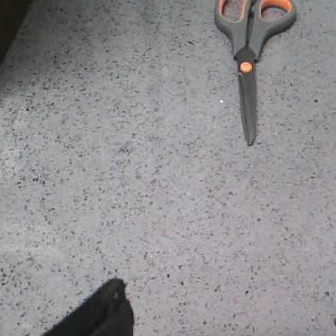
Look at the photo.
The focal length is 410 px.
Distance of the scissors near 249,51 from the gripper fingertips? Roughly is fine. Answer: approx. 30 centimeters
